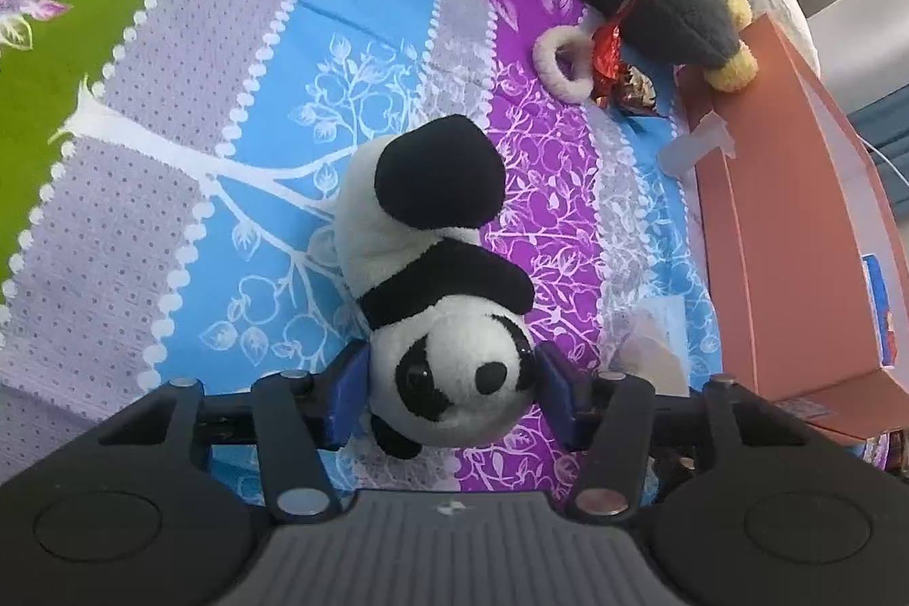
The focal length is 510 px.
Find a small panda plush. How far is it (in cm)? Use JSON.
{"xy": [441, 301], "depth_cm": 14.4}
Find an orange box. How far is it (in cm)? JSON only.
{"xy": [793, 214], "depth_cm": 29.5}
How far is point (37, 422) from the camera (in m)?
0.12
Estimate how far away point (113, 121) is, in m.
0.15
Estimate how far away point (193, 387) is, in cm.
8.7
